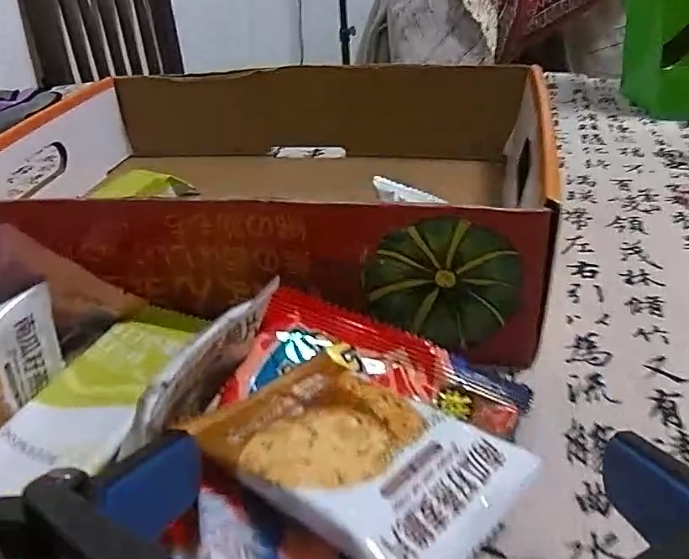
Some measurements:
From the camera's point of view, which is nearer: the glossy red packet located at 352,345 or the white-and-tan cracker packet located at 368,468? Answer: the white-and-tan cracker packet
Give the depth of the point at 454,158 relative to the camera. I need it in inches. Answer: about 16.9in
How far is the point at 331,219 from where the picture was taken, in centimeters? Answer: about 22.1cm
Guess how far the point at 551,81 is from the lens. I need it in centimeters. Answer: about 61.7cm
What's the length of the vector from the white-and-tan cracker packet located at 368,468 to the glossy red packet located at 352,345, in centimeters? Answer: about 6.5cm
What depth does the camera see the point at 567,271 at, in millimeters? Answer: about 300mm
